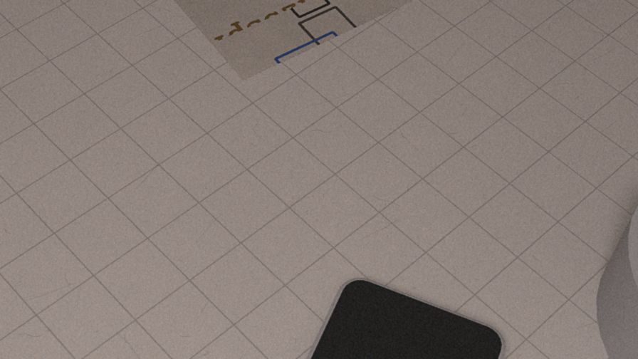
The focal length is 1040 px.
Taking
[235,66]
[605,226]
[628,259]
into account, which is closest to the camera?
[628,259]

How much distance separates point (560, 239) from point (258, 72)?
17.2 centimetres

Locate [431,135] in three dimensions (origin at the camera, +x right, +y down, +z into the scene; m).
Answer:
(0.055, -0.021, 0.509)

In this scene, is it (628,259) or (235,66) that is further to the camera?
(235,66)

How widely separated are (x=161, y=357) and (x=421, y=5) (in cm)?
24.7

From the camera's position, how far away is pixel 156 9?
0.55 metres

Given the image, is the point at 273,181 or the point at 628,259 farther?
the point at 273,181

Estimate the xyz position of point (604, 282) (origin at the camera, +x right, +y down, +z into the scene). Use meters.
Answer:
(0.123, 0.044, 0.447)

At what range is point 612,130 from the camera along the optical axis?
51.7 centimetres

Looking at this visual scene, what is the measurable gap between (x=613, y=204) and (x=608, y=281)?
6.0 centimetres

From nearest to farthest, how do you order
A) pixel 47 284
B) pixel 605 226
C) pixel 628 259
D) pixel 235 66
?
1. pixel 628 259
2. pixel 47 284
3. pixel 605 226
4. pixel 235 66

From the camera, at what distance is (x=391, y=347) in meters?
0.43

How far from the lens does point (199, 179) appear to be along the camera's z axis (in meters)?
0.48

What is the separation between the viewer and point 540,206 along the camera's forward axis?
487 millimetres

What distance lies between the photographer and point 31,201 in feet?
1.55

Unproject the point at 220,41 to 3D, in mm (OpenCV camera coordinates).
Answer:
(-51, -72, 539)

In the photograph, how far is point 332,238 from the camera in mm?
470

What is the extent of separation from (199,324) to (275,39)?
0.563 feet

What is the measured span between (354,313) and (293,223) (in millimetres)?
58

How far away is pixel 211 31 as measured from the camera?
543mm

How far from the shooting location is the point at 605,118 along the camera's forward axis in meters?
0.52

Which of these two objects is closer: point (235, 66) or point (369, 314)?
point (369, 314)

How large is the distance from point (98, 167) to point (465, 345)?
0.618 feet
